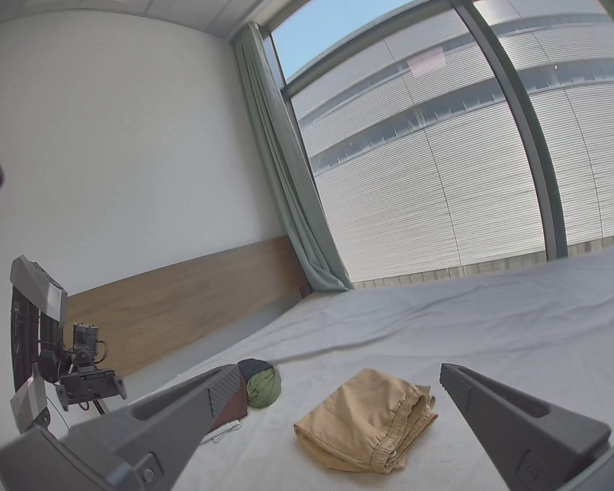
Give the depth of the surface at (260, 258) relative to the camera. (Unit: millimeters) Approx. 1425 millimeters.
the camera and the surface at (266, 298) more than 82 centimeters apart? Yes.
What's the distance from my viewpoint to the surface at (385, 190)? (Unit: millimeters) Approx. 1268 millimeters.
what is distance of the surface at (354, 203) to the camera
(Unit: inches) Approx. 55 inches.
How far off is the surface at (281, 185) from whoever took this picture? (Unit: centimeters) Approx. 155 centimeters.
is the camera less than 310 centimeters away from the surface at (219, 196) Yes.
